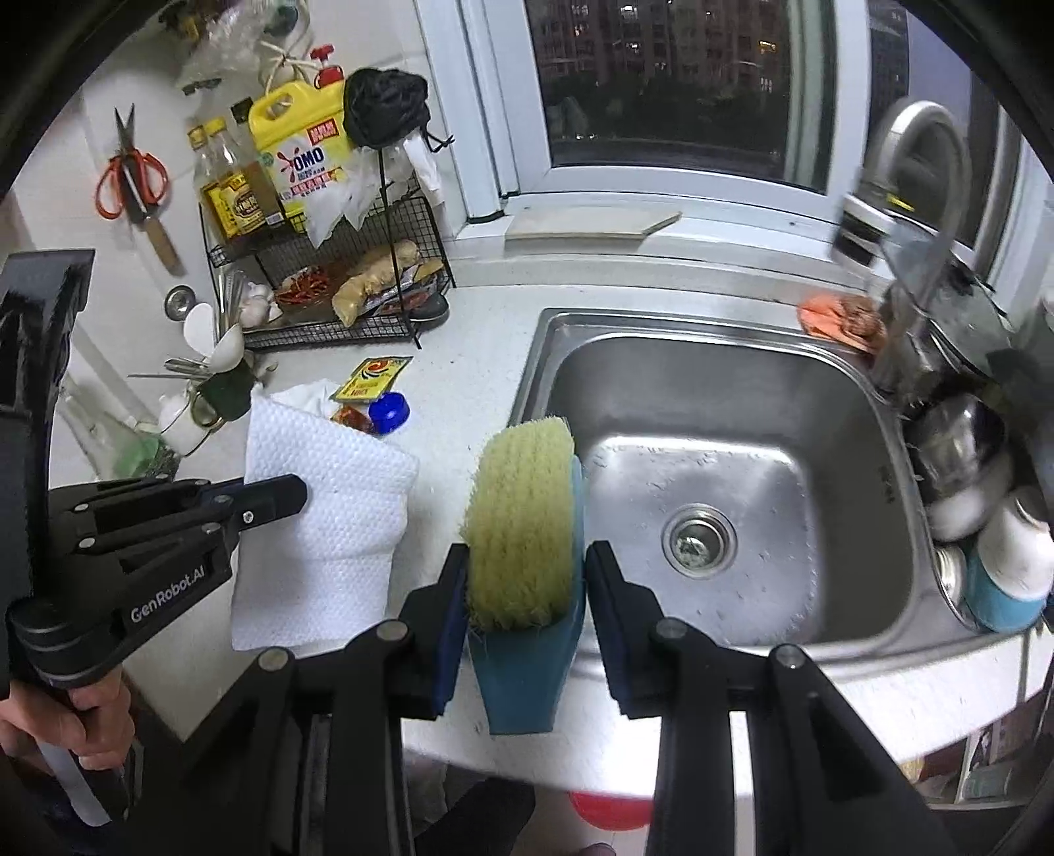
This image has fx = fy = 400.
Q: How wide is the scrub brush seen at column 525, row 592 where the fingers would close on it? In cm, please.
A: about 2.9 centimeters
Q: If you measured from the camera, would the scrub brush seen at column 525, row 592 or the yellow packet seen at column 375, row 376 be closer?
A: the scrub brush
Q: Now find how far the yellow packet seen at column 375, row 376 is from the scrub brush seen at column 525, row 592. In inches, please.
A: about 16.0 inches
